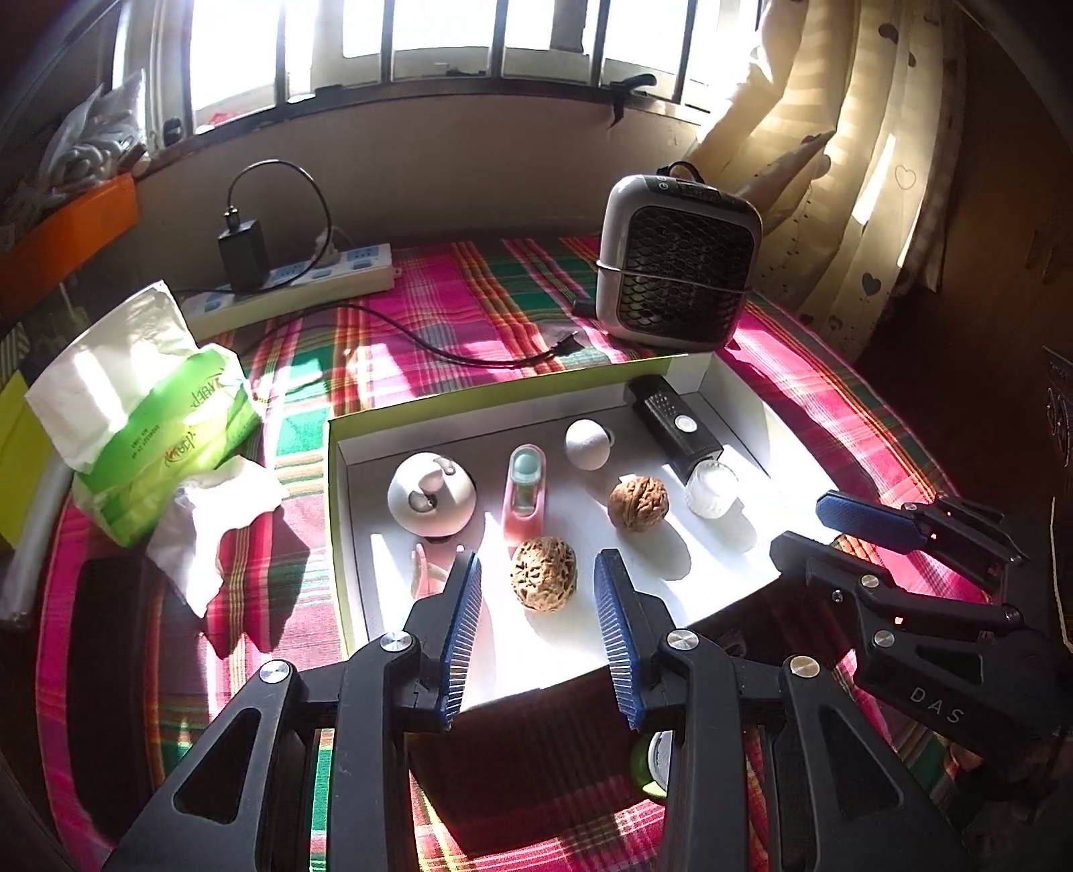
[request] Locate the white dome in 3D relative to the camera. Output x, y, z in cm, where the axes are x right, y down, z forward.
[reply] -4.6, 1.6, 18.2
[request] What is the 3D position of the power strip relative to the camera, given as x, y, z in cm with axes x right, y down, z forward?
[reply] -22.0, -15.9, 32.0
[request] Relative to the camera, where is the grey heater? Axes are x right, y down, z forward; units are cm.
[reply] 10.0, -13.2, 25.8
